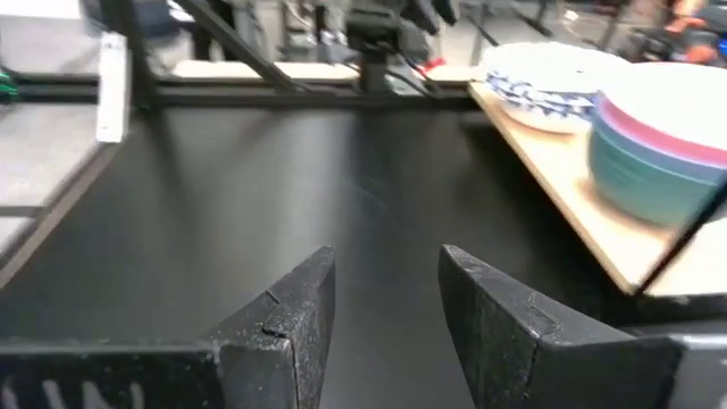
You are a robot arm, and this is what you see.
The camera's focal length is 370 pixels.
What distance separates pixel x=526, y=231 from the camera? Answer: It's roughly 38.9 centimetres from the lens.
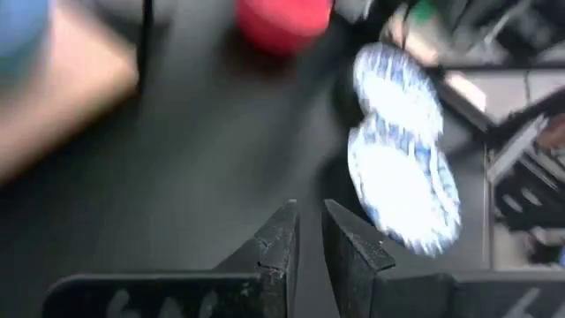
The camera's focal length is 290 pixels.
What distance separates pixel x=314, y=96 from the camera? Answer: It's roughly 42.3 centimetres from the lens.
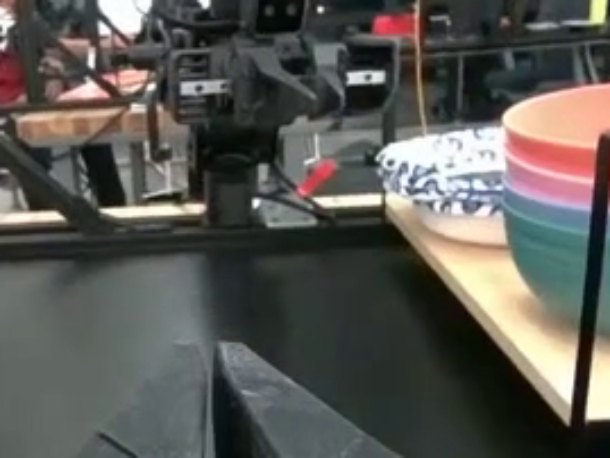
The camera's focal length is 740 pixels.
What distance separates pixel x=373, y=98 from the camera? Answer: It's roughly 62.0 centimetres from the lens.
